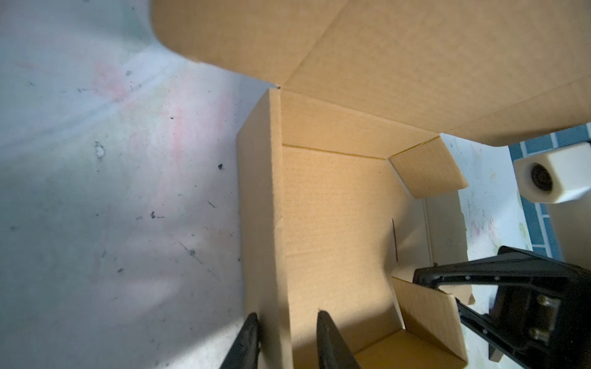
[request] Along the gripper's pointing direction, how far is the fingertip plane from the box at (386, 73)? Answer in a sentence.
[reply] Counting only the direction the gripper points, the box at (386, 73) is ahead of the jaw tips by 26 mm.
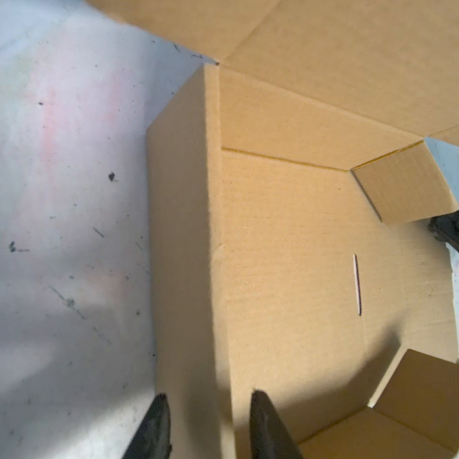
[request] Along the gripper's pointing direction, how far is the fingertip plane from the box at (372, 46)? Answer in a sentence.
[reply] Counting only the direction the gripper points, the box at (372, 46) is ahead of the jaw tips by 22 mm.
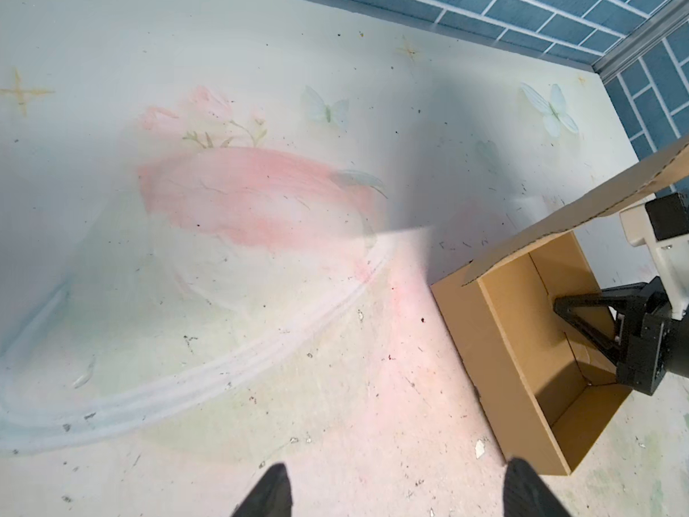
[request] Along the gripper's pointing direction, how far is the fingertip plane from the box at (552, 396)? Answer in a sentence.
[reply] Counting only the direction the gripper points, the box is ahead of the jaw tips by 197 mm.
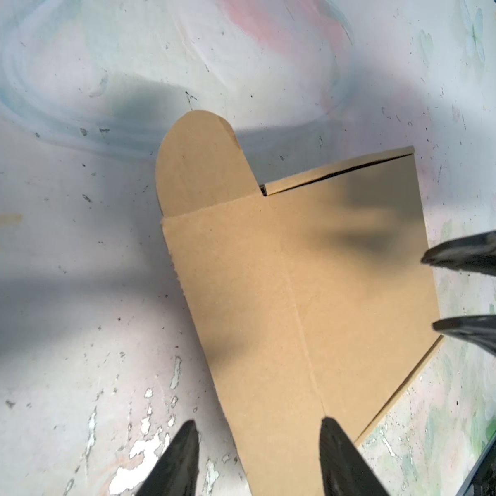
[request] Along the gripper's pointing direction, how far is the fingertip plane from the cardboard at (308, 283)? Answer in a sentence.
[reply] Counting only the direction the gripper points, the cardboard is ahead of the jaw tips by 68 mm.
